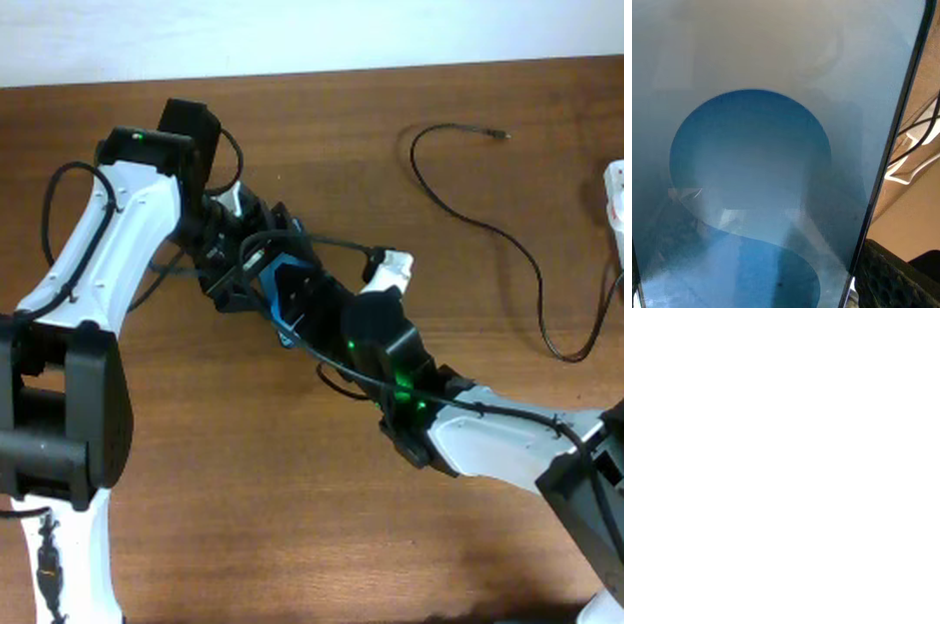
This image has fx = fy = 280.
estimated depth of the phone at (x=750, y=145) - 8cm
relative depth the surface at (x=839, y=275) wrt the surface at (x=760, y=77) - 3cm
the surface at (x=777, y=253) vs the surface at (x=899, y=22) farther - the surface at (x=777, y=253)
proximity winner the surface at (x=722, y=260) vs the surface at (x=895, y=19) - the surface at (x=895, y=19)
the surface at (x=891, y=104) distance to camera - 8cm
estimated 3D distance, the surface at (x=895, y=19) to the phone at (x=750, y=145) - 5cm
